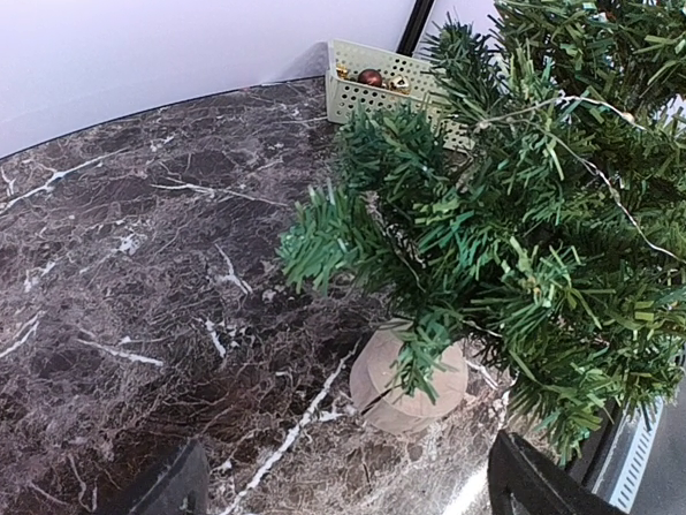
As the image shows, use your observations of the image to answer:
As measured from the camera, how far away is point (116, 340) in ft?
0.998

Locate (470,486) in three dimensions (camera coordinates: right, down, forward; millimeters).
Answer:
(114, 205, 301)

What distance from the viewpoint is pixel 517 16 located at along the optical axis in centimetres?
10.2

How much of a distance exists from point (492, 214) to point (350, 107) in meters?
0.521

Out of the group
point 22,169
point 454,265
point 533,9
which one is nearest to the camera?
point 533,9

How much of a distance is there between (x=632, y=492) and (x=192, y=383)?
49.2 centimetres

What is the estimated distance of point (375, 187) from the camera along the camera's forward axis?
0.593 ft

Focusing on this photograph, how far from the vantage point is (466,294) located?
0.145 m

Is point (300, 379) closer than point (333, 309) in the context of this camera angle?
Yes

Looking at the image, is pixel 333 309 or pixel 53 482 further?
pixel 333 309

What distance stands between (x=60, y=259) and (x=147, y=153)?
19.4 centimetres

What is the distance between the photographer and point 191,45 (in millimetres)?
529

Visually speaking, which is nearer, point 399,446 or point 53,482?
point 53,482

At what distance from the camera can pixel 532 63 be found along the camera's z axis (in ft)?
0.329

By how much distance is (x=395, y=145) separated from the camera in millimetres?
150

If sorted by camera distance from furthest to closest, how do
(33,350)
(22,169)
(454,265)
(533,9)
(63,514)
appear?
(22,169)
(33,350)
(63,514)
(454,265)
(533,9)

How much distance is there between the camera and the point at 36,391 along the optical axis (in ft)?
0.816

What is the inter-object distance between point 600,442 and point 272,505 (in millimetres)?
365

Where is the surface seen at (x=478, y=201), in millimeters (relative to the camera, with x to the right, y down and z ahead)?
(47, -20, 132)

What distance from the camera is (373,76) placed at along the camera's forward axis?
2.308 feet

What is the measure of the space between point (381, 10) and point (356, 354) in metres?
0.739

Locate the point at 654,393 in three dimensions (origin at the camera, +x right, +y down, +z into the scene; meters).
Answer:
(0.123, 0.054, 0.115)

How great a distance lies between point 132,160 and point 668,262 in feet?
1.741
